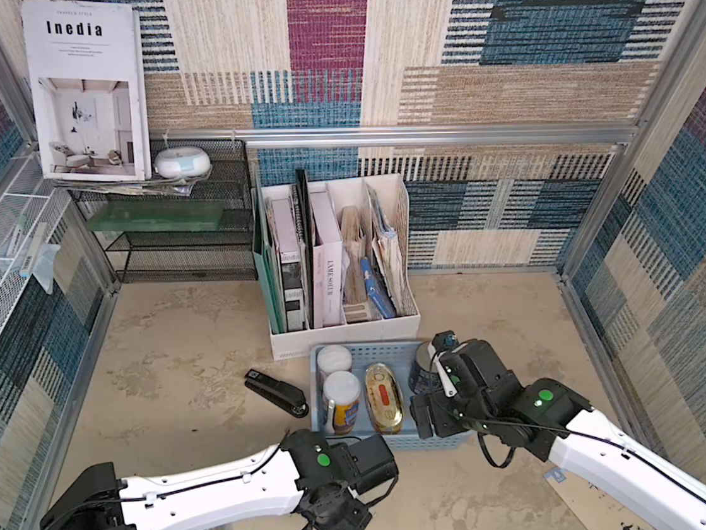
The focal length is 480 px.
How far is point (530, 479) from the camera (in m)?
0.894
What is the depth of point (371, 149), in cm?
101.0
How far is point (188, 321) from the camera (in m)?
1.148
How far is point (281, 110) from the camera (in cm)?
93.5
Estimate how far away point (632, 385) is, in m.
1.036
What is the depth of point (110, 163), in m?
0.822
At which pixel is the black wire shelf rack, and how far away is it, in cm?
(211, 230), 96.2 cm
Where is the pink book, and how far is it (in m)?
(326, 227), 0.964 m
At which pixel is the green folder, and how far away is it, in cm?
(269, 266), 86.7 cm
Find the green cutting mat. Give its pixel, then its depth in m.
(117, 216), 0.994 m
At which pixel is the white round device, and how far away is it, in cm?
(171, 162), 89.7 cm
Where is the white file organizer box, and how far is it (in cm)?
(343, 255), 95.8 cm
